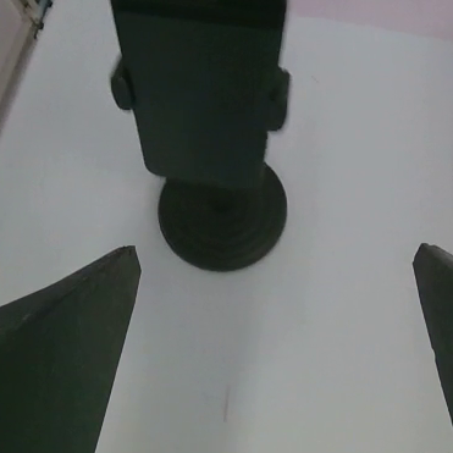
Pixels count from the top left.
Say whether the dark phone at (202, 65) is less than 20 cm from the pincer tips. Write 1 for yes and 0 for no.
1
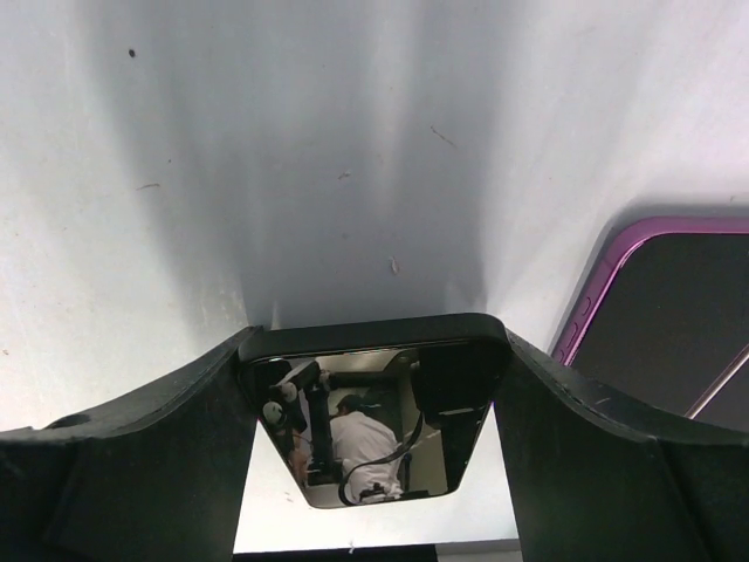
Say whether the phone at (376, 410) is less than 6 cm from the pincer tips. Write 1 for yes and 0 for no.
1
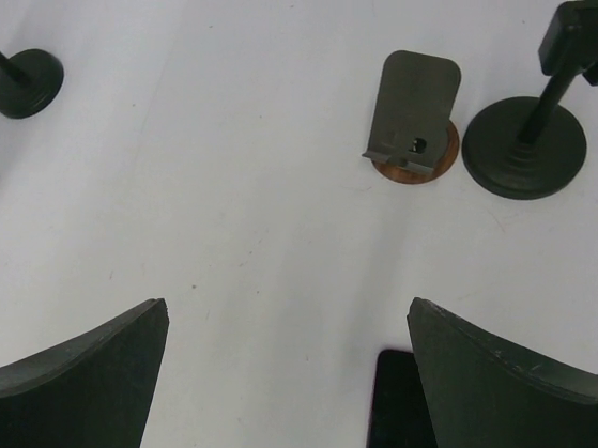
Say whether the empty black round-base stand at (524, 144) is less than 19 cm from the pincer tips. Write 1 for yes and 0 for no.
0
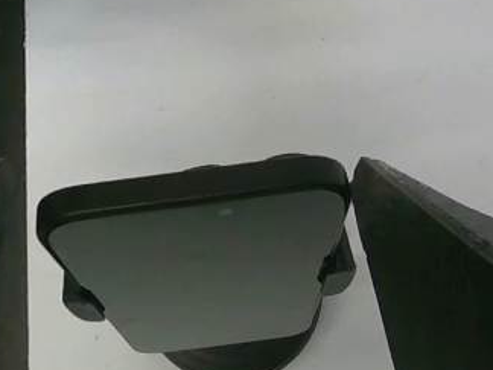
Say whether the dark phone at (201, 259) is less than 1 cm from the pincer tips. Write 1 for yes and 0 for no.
0
